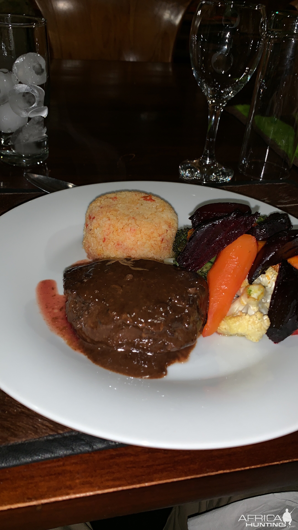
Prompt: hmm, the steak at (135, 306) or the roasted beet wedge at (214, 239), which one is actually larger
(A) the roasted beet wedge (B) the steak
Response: B

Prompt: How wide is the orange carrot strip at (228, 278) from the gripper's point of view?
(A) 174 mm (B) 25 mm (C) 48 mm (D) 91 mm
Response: B

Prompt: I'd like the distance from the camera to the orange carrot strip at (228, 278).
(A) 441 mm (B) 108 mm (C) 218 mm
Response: A

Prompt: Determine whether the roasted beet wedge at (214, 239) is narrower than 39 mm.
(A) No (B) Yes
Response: B

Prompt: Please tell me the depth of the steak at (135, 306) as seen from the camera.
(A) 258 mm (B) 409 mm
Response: B

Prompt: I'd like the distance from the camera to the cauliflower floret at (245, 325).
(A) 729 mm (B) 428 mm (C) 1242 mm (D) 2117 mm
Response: B

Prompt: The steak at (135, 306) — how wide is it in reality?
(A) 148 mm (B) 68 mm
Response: B

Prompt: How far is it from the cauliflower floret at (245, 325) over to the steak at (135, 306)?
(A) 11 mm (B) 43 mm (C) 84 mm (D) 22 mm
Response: C

